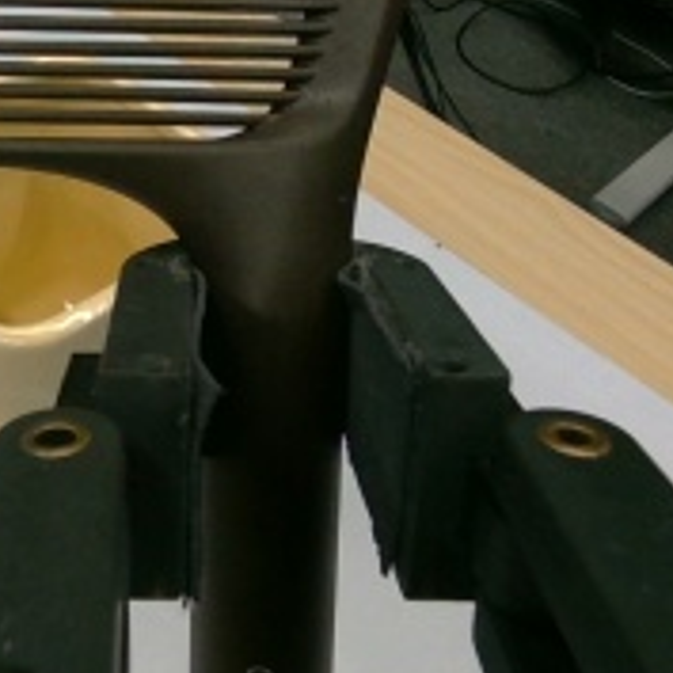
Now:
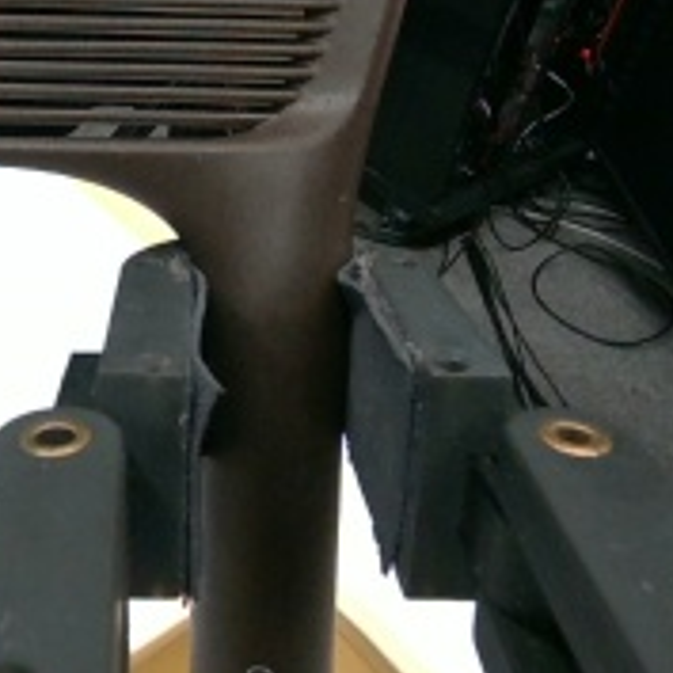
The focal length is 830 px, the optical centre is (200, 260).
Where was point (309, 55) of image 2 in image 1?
moved
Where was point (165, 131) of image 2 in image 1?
moved
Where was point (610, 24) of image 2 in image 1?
out of view
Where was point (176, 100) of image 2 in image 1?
moved
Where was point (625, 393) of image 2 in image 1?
[539, 136]
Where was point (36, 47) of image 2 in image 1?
moved
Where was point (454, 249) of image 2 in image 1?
hidden
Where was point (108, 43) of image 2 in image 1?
moved
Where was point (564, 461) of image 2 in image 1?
on the gripper
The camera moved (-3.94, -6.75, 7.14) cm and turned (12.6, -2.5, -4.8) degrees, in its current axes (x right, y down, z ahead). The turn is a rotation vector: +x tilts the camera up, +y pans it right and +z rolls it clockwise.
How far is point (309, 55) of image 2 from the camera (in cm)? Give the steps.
In image 1: it moved, so can't triangulate
Depth by eye ≈ 9.4 cm
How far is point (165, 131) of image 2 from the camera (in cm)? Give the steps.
In image 1: it moved, so can't triangulate
Depth by eye ≈ 9.6 cm
